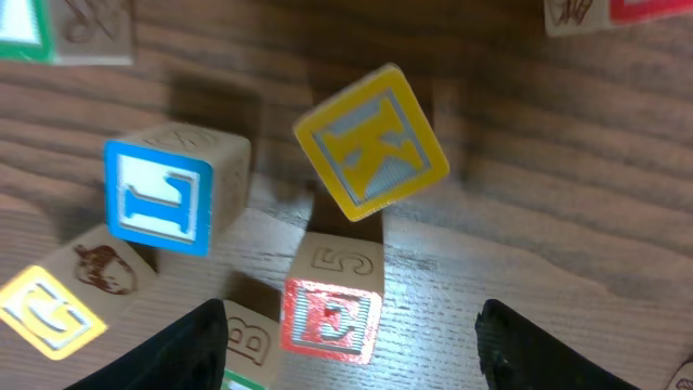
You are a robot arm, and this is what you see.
- Counting pixel columns from the left edge, does the green-topped cube at pixel (56,31) come before the middle column?
- yes
- Quick one: tapping the green-topped cube at pixel (56,31) to move it nearer the yellow-topped cube at pixel (364,134). right or left side, as seen in the image?
- left
- If the photo were flipped upside down, which of the green-topped cube at pixel (56,31) or the yellow-topped cube at pixel (364,134) would end up nearer the bottom edge?
- the green-topped cube
